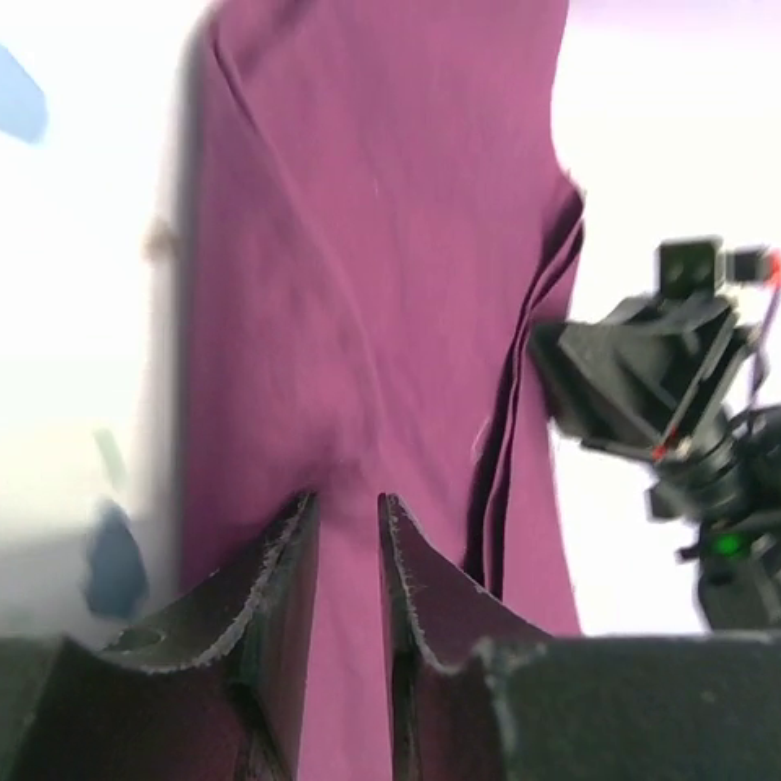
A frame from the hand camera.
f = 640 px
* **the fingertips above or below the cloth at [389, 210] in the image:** below
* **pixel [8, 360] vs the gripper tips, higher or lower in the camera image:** higher
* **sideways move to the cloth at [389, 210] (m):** right 0.011
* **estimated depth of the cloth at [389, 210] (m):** 0.190
